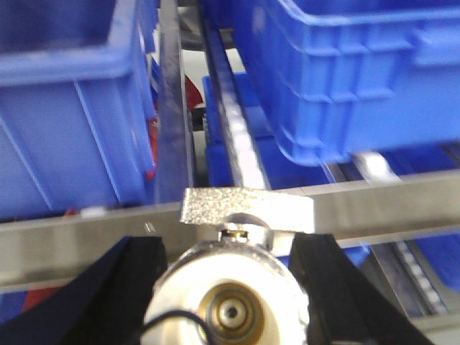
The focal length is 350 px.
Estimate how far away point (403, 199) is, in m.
0.403
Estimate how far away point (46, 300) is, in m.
0.080
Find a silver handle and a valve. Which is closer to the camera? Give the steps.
Silver handle: pixel (248, 208), depth ≈ 18.5 cm
Valve: pixel (215, 280), depth ≈ 9.8 cm
Depths: 9.8 < 18.5
Answer: valve
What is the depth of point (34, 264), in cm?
35.6
